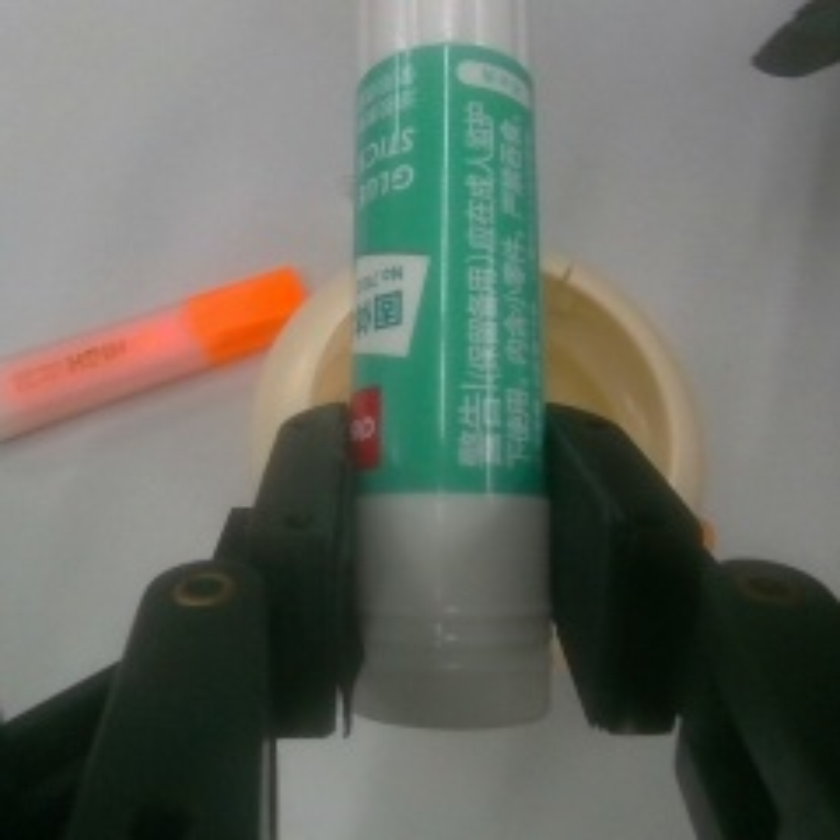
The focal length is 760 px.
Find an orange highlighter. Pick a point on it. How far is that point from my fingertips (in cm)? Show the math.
Where the fingertips would meet: pixel (436, 470), depth ≈ 11.4 cm
Orange highlighter: pixel (127, 351), depth ≈ 24.9 cm
Forward = object depth - fingertip depth = 24.9 - 11.4 = 13.5 cm
Right of the fingertips ≈ -9.0 cm
Down from the fingertips ≈ -3.0 cm
Total distance = √(forward² + right² + down²) = √(13.5² + (-9.0)² + (-3.0)²) = 16.5 cm
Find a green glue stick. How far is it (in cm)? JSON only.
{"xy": [453, 334], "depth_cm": 8.9}
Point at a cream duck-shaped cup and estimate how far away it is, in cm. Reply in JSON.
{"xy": [635, 372], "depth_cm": 17.4}
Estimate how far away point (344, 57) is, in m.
0.311
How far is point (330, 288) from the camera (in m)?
0.174
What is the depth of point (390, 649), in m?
0.085
